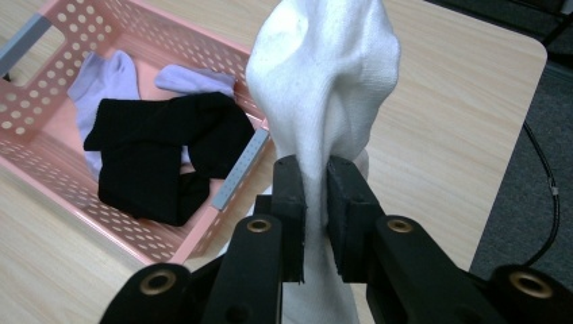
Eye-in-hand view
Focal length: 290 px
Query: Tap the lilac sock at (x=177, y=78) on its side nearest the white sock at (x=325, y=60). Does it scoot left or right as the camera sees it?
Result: left
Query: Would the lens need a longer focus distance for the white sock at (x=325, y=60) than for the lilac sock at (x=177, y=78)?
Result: no
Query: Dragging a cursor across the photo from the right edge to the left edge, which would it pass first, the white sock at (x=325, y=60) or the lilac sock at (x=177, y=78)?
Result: the white sock
